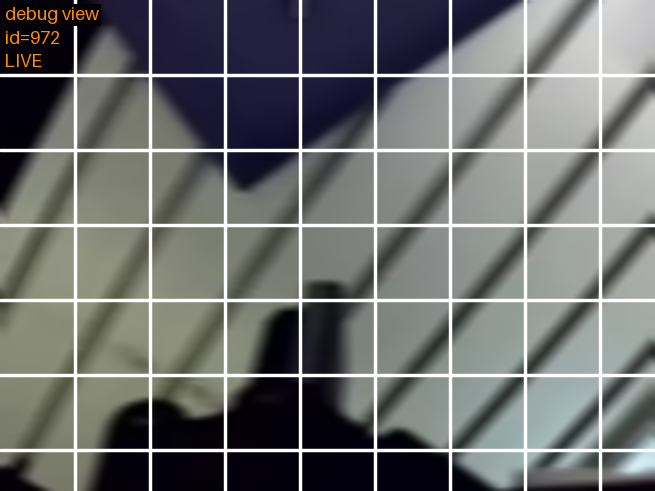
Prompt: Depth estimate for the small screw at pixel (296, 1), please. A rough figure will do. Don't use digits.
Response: fourteen inches

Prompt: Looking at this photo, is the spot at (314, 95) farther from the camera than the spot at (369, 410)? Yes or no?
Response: no

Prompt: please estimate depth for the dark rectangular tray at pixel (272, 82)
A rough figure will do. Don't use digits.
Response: fifteen inches

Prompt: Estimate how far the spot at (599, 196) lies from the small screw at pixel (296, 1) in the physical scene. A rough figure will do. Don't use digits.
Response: seven inches

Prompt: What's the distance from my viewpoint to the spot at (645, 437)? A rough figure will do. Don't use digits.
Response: seventeen inches

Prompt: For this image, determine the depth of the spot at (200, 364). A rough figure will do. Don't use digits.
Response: seventeen inches

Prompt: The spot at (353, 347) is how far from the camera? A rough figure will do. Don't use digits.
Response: seventeen inches

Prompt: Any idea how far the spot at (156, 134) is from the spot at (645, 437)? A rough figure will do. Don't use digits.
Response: twelve inches

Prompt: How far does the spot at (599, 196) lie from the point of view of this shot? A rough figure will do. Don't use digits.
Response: sixteen inches

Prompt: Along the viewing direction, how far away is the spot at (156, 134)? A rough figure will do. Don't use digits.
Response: fifteen inches

